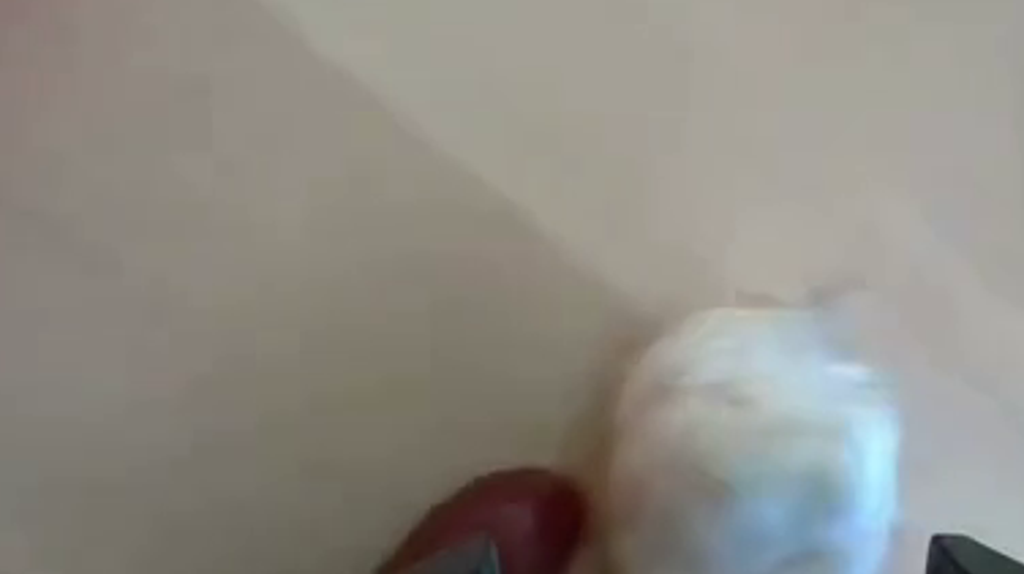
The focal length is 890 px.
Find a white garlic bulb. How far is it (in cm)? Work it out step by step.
Position in the image: (753, 417)
Endpoints: (605, 514), (894, 514)
Apparent size = 894 − 605 = 289 px
Real size ≈ 4.1 cm
Distance from the camera = focal length × real size / apparent size = 890 × 4.1 / 289 = 12.6 cm
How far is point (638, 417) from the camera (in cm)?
12.2
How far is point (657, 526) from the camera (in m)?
0.123
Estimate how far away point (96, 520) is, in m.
0.135
